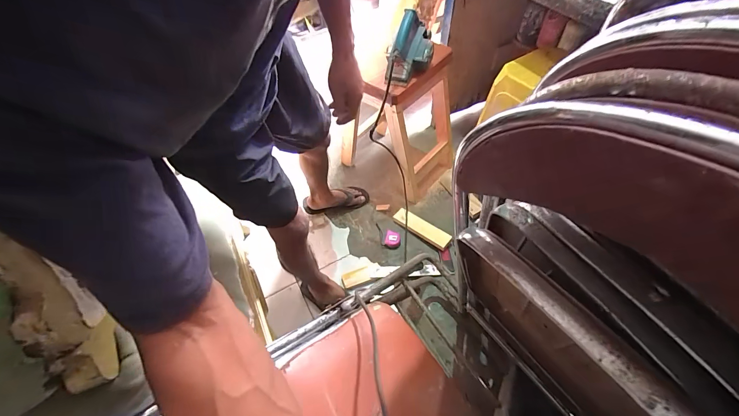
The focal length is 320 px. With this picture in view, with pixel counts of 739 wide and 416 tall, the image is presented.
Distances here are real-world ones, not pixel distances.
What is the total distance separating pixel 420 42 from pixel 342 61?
0.51m

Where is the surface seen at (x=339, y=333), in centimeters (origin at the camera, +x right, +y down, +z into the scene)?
(-5.4, 22.6, 57.3)

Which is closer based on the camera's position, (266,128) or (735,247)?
(735,247)

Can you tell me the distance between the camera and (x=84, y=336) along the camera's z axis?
1.033 ft

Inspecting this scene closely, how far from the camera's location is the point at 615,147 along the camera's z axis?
0.21m

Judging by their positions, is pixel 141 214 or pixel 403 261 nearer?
pixel 141 214

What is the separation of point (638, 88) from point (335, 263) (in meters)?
1.05

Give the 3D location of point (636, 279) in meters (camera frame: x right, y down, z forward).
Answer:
(0.298, 0.080, 0.353)

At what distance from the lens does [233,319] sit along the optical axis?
0.29m

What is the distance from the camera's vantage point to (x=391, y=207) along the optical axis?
1.33 meters

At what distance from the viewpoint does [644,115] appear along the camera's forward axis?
20.1cm

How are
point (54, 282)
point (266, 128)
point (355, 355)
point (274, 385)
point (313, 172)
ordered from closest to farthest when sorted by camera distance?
point (274, 385) < point (54, 282) < point (355, 355) < point (266, 128) < point (313, 172)

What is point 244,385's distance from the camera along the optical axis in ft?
0.84

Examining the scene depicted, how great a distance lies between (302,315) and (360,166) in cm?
69.8

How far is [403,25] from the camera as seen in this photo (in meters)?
0.94

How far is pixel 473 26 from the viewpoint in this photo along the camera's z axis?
4.573ft

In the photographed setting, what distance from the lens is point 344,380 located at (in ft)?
1.65

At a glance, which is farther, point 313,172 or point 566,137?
point 313,172

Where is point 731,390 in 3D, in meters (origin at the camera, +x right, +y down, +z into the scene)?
(0.342, 0.173, 0.300)

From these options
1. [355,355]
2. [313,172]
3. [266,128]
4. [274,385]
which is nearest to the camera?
[274,385]

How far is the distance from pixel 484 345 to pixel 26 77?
1.07m

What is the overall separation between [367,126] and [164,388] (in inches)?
52.34

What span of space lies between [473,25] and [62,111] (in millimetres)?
1571
